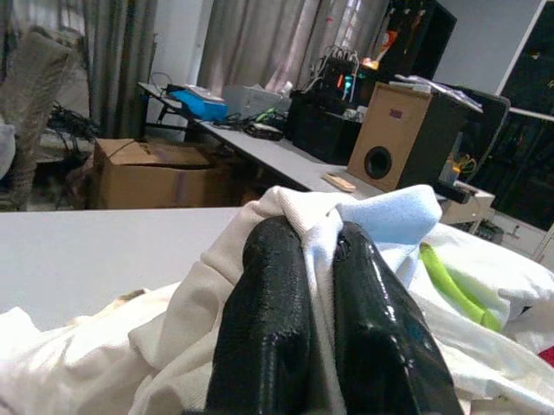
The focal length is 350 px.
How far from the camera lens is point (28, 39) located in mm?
1061

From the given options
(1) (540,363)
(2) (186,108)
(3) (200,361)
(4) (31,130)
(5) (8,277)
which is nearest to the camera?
(3) (200,361)

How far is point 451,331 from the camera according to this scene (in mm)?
294

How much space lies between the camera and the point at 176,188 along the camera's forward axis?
4.214 feet

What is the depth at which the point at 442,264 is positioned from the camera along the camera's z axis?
367mm

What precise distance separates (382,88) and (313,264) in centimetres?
121.3

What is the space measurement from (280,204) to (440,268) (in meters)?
0.31

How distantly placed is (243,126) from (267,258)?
1382 millimetres

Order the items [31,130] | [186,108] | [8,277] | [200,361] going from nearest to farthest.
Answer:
[200,361]
[8,277]
[31,130]
[186,108]

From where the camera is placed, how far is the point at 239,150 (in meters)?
1.17

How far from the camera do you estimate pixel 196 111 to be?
137.8cm

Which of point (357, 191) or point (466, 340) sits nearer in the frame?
point (466, 340)

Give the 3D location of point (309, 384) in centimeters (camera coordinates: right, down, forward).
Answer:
(0.5, 3.1, 6.2)

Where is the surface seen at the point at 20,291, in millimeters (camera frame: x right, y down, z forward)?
(-269, 86, 361)

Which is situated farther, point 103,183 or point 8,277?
point 103,183

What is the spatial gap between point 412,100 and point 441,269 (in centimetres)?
86.2

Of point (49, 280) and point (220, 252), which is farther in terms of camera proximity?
point (49, 280)

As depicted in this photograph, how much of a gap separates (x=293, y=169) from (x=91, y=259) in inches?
28.50

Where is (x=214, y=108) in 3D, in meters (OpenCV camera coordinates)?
(-0.261, -0.400, 1.394)

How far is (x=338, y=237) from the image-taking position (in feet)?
0.28

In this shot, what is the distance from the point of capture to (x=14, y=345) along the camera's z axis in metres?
0.28

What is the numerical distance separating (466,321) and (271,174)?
32.37 inches

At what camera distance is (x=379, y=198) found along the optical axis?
0.10 metres
